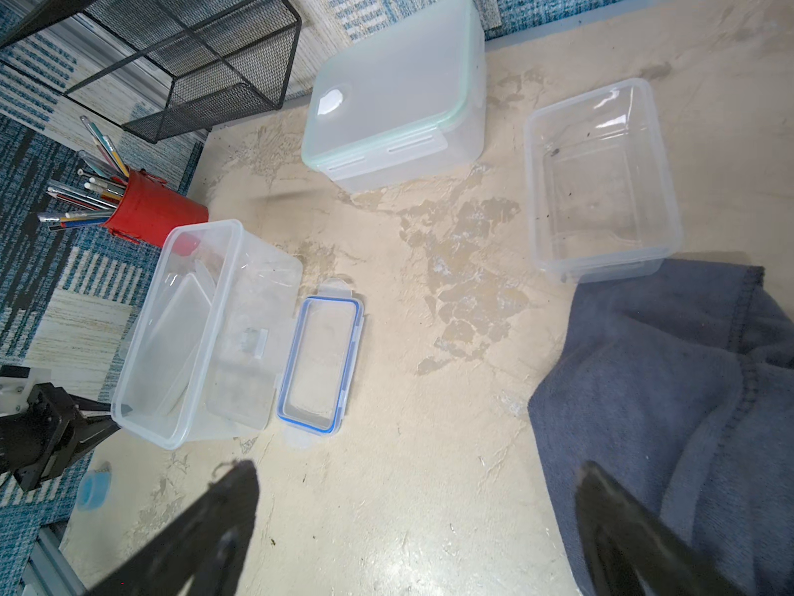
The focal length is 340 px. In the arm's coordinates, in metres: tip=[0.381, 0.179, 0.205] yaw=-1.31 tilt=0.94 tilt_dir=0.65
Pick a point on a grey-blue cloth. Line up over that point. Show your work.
Grey-blue cloth: at (685, 394)
Spot straight below the gripper: (536, 457)
Error right in the image ≈ 0.087 m
Error up in the image ≈ 0.032 m
Image right, in the arm's axes = (cos(yaw), sin(yaw)) = (cos(-1.31), sin(-1.31)) = (0.258, -0.966)
Image up, in the arm's axes = (-sin(yaw), cos(yaw)) = (0.966, 0.258)
Move = error right × image right + error up × image up = 0.087 × (0.258, -0.966) + 0.032 × (0.966, 0.258) = (0.053, -0.076) m
New position = tip + move = (0.381, 0.179) + (0.053, -0.076) = (0.434, 0.103) m
Length of the move = √(0.053² + (-0.076)²) = 0.093 m
Lined up to begin with (within 0.02 m)? 0.093 ≥ 0.02, so no
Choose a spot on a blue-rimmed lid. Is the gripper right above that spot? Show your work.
Blue-rimmed lid: at (314, 388)
Spot straight below the gripper: (536, 457)
Error right in the image ≈ -0.230 m
Error up in the image ≈ 0.059 m
Image right, in the arm's axes = (cos(yaw), sin(yaw)) = (cos(-1.31), sin(-1.31)) = (0.258, -0.966)
Image up, in the arm's axes = (-sin(yaw), cos(yaw)) = (0.966, 0.258)
Move = error right × image right + error up × image up = -0.230 × (0.258, -0.966) + 0.059 × (0.966, 0.258) = (-0.002, 0.237) m
New position = tip + move = (0.381, 0.179) + (-0.002, 0.237) = (0.379, 0.416) m
Length of the move = √((-0.002)² + 0.237²) = 0.237 m
Lined up (within 0.02 m)? 0.237 ≥ 0.02, so no
